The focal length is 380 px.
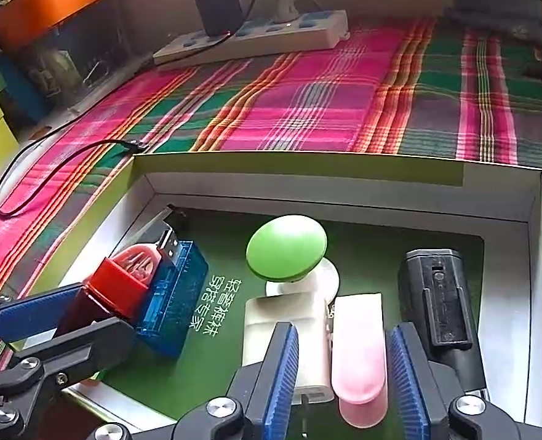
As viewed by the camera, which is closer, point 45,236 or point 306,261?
point 306,261

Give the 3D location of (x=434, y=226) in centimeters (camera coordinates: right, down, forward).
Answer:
(8.0, 0.3, 17.3)

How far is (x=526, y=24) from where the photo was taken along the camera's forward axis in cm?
29.8

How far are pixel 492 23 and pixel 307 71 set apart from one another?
22.3 cm

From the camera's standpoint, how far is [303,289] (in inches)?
6.06

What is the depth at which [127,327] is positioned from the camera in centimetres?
14.4

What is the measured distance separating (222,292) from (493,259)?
13.1 cm

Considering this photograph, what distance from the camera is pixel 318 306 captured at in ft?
0.462

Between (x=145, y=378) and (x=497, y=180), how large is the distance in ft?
0.615

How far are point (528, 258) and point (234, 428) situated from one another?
0.479 feet

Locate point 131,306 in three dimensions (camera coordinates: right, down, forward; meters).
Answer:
(-0.065, 0.038, 0.161)

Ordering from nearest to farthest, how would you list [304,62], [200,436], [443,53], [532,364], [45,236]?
[200,436]
[532,364]
[45,236]
[443,53]
[304,62]

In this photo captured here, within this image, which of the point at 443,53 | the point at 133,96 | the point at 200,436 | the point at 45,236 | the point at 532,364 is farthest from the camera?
the point at 133,96

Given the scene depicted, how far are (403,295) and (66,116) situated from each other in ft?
1.824

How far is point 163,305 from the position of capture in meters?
0.163

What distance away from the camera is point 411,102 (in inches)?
10.27

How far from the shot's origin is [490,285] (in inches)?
5.59

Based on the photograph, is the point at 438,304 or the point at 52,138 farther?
the point at 52,138

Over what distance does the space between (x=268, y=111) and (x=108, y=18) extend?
46.7cm

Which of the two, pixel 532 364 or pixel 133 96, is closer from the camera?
pixel 532 364

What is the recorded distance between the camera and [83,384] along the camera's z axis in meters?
0.169

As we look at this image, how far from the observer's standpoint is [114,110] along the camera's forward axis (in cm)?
43.7

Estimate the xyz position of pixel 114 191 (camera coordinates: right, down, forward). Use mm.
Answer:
(-103, -19, 232)
